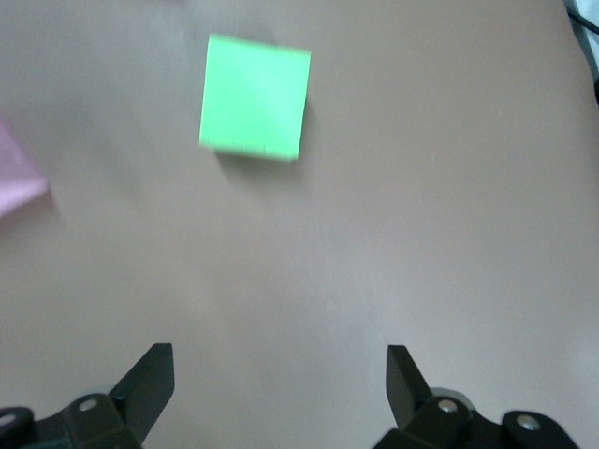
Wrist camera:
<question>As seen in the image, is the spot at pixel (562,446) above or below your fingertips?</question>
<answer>below</answer>
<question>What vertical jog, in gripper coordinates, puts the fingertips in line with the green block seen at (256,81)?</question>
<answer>5.7 inches up</answer>
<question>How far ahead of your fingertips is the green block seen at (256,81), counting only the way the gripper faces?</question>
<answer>2.4 inches</answer>
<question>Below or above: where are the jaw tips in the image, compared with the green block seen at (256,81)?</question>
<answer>below</answer>
